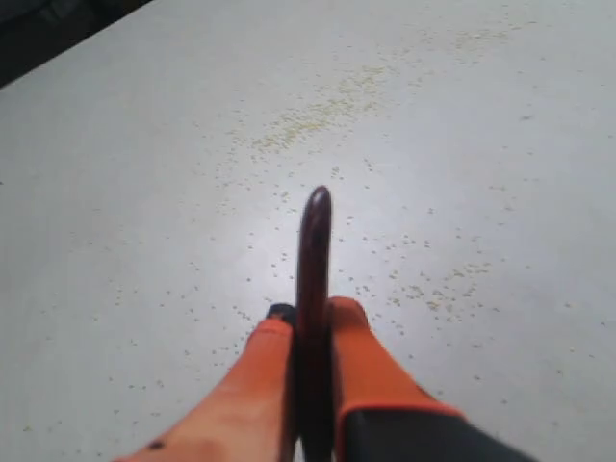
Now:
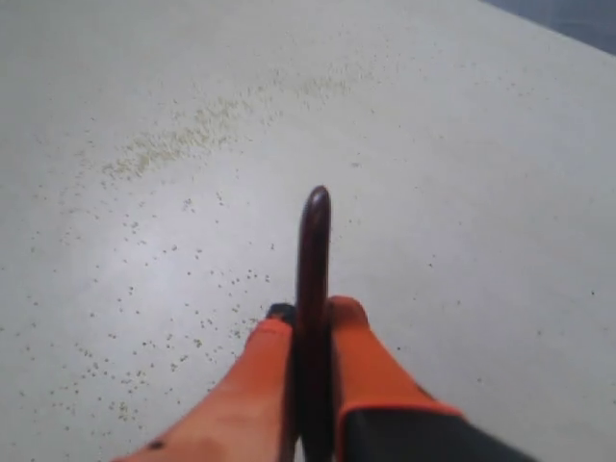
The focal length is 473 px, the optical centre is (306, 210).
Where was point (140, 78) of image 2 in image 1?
[283, 58]
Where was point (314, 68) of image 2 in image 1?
[466, 23]
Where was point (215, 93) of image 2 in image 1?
[358, 62]
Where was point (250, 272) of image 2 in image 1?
[406, 238]
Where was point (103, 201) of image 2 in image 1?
[254, 174]
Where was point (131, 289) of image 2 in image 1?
[284, 255]
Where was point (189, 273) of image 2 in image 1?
[340, 240]
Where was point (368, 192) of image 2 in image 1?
[544, 147]
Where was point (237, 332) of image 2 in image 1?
[395, 299]
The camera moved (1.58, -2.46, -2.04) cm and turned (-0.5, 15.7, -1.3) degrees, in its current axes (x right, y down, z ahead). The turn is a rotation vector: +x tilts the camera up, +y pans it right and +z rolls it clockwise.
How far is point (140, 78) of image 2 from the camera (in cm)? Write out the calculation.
Same point in image 1: (283, 58)
Lens distortion: small
With the camera's turn undone = (283, 58) rotated by (0.5, -15.7, 1.3) degrees = (151, 43)
Disparity in y = 43 - 78 = -35 px
Pixels from centre = 43 - 210 = -167 px
Depth = (focal length * move down - pixels from centre * move ahead) / disparity = (473 * (-2.46) - (-167) * (-2.04)) / (-35) = (-1163.58 - 340.68) / (-35) = -1504.26 / (-35) = 43.0 cm
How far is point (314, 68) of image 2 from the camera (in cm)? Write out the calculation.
Same point in image 1: (466, 23)
Lens distortion: small
With the camera's turn undone = (466, 23) rotated by (0.5, -15.7, 1.3) degrees = (335, 30)
Disparity in y = 30 - 68 = -38 px
Pixels from centre = 30 - 210 = -180 px
Depth = (focal length * move down - pixels from centre * move ahead) / disparity = (473 * (-2.46) - (-180) * (-2.04)) / (-38) = (-1163.58 - 367.2) / (-38) = -1530.78 / (-38) = 40.3 cm
